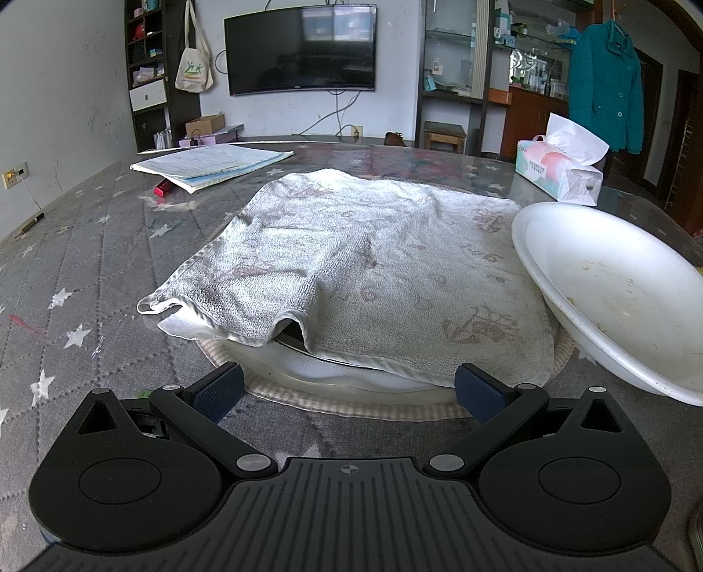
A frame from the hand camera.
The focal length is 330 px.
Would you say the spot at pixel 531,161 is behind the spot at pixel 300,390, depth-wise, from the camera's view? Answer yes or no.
yes

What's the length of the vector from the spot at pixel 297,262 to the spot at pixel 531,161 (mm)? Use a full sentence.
A string stretched from the spot at pixel 297,262 to the spot at pixel 531,161 would measure 393 millimeters.

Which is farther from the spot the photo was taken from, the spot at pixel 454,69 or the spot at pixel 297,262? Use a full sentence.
Comparing the spot at pixel 454,69 with the spot at pixel 297,262, the object at greater depth is the spot at pixel 454,69.

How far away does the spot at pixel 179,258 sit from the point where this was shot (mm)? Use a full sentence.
From where the picture was taken, the spot at pixel 179,258 is about 253 millimeters away.

